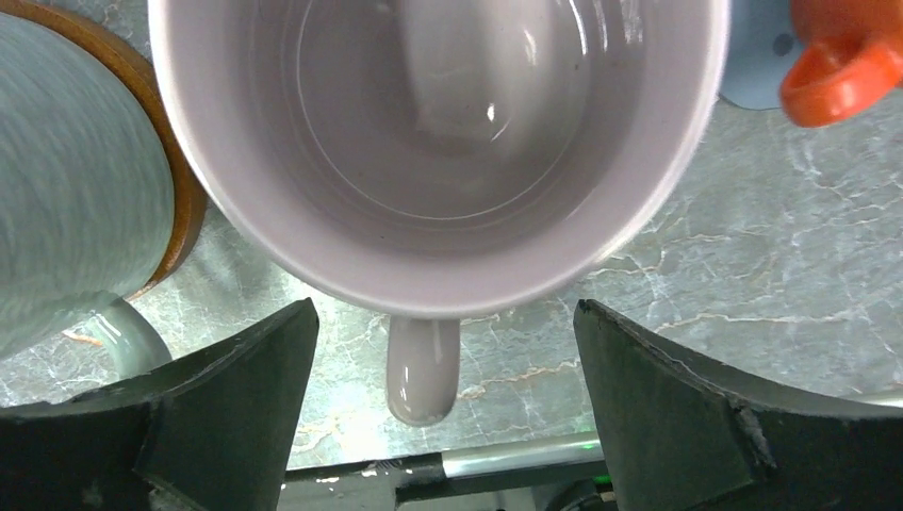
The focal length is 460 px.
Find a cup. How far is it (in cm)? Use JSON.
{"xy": [101, 207], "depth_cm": 12.6}
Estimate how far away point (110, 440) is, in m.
0.059
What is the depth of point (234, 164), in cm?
8.1
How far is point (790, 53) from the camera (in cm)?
15.5
